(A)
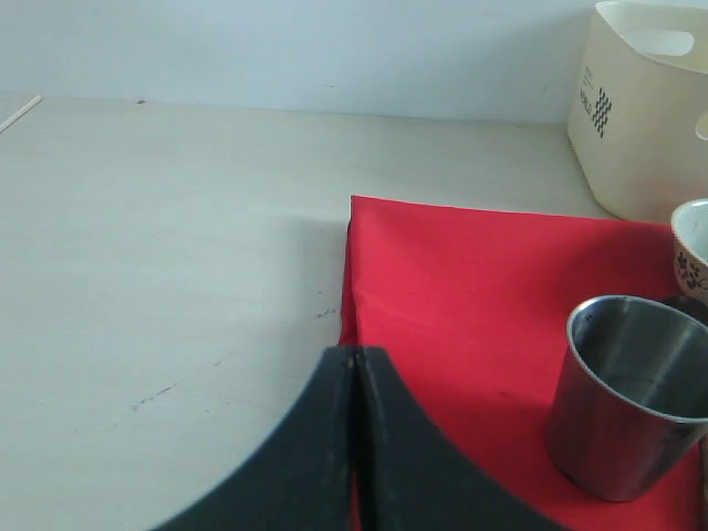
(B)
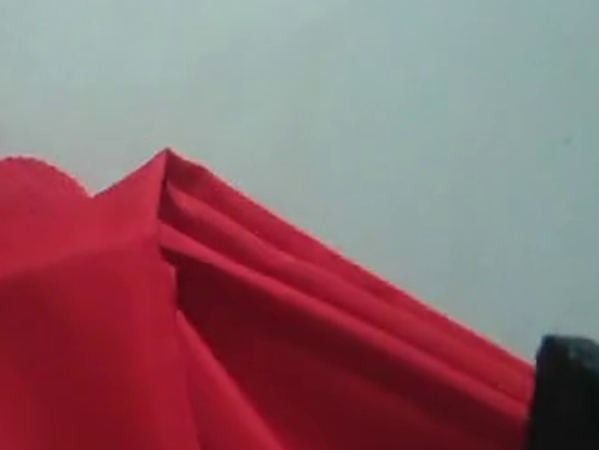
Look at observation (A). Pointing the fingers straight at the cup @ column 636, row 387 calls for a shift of 0.15 metres to the right and 0.11 metres down.
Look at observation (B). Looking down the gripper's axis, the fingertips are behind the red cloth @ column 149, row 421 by 0.09 metres.
